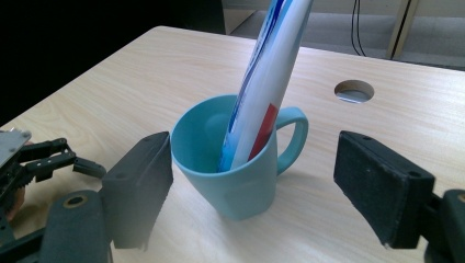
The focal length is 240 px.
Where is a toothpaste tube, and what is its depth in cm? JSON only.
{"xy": [267, 77], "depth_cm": 14.5}
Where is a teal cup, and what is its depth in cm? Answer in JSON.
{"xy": [238, 190], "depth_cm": 18.3}
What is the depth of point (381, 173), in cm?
7.4
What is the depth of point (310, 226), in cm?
22.3
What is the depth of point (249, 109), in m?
0.160
